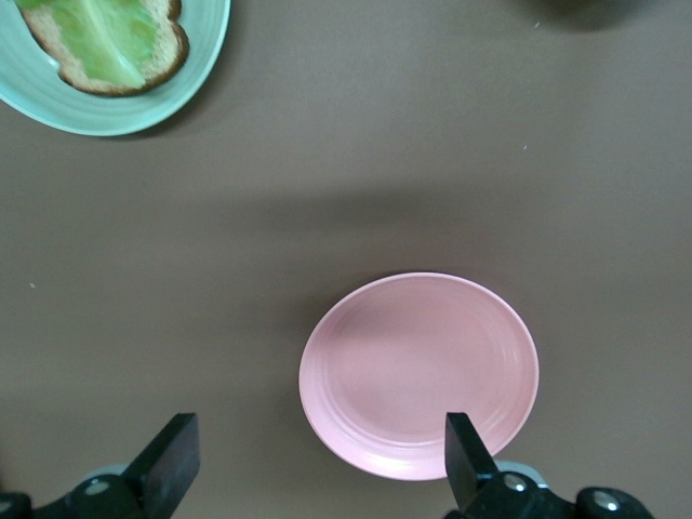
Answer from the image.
Prompt: Hey, are your fingertips off to the right of the pink plate near (412, 348)?
Options: Yes | No
Response: No

Prompt: If the gripper wants to line up with the blue plate near (32, 89), which way should it move laterally?
Options: right | left
Response: left

Prompt: Should the gripper go down or up in the frame to widen its gap from the blue plate near (32, 89)?
Options: down | up
Response: down

Prompt: From the pink plate near (412, 348), which vertical direction in the image leads to the blue plate near (32, 89)? Say up or down.
Options: down | up
Response: up

